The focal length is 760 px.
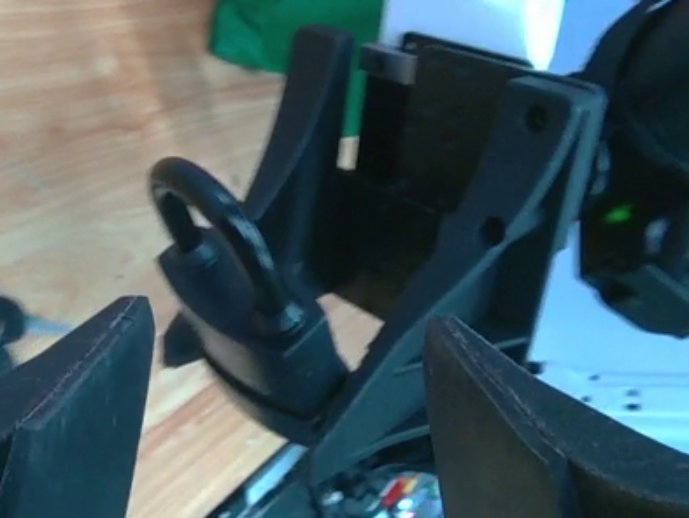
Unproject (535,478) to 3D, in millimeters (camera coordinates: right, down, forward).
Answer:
(20, 23, 81)

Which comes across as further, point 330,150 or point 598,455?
point 330,150

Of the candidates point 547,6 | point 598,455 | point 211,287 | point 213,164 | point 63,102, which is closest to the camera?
point 598,455

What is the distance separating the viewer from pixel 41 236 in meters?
0.430

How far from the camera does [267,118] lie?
0.622 metres

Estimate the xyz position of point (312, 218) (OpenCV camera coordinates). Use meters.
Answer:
(-0.011, -0.014, 0.263)

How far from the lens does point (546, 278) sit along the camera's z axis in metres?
0.225

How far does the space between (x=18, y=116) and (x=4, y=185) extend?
4.5 centimetres

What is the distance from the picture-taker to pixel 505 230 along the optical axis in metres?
0.208

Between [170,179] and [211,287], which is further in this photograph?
[211,287]

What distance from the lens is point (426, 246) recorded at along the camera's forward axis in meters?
0.257

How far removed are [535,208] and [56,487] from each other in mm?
157

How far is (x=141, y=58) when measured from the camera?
52.0 cm

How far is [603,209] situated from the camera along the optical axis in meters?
0.325

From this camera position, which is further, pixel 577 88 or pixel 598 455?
pixel 577 88

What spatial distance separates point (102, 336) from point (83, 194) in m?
0.367

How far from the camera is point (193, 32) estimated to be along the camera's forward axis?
571mm

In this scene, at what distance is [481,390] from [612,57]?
0.690ft

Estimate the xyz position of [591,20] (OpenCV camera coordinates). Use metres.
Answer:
(0.223, -0.217, 0.695)

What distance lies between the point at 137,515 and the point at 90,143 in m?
0.230

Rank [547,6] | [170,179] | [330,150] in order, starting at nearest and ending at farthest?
[170,179] < [547,6] < [330,150]

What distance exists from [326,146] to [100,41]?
0.308 m

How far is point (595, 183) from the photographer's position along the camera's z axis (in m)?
0.299
